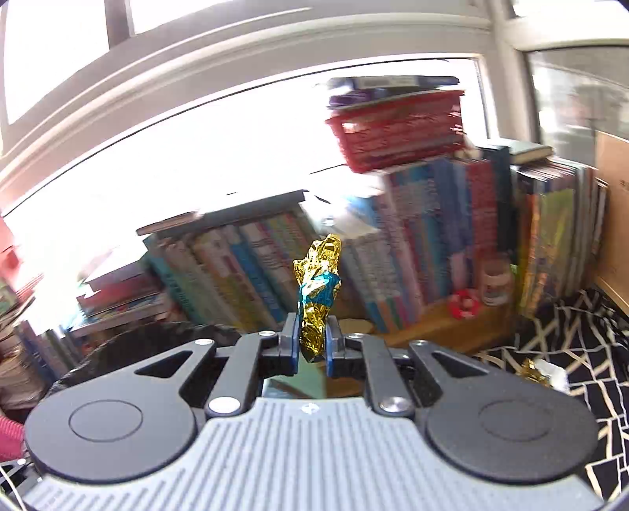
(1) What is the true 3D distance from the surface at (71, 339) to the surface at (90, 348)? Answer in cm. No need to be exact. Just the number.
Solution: 4
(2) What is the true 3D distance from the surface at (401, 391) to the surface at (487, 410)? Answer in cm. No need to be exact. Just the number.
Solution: 2
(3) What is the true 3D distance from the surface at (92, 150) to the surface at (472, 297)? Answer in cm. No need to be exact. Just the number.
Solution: 69
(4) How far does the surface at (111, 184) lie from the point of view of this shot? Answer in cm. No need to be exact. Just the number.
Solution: 51
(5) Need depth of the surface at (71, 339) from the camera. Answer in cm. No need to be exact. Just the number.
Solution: 34
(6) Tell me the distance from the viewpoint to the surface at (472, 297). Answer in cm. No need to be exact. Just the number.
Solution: 40
